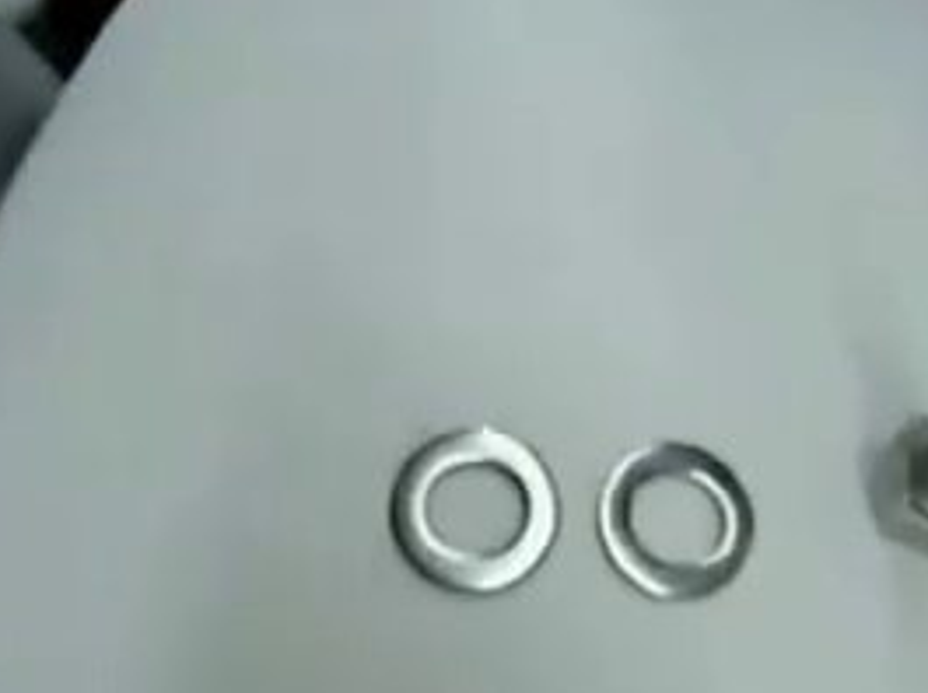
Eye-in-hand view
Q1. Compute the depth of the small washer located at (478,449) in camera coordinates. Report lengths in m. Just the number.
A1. 0.165

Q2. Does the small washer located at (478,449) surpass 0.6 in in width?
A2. yes

